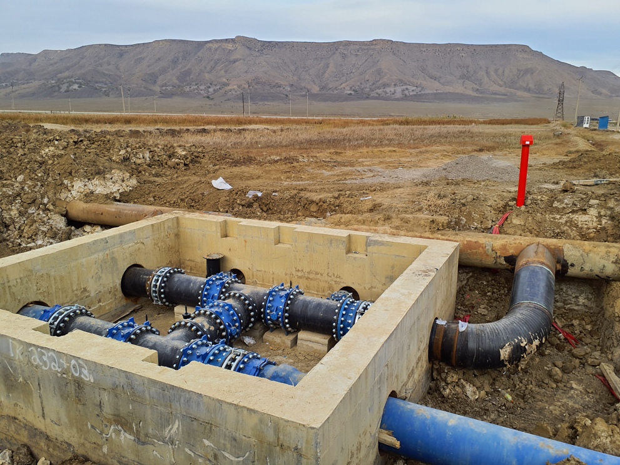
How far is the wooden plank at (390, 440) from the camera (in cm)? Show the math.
Edge pixels: (378, 435), (400, 442)
Physical size ≈ 25.0 cm
Size in pixels = √((400 - 378)² + (442 - 435)²) = 23 px
Focal length ≈ 480 px
Distance from the camera = focal length × physical size / size in pixels = 480 × 25.0 / 23 = 521.7 cm
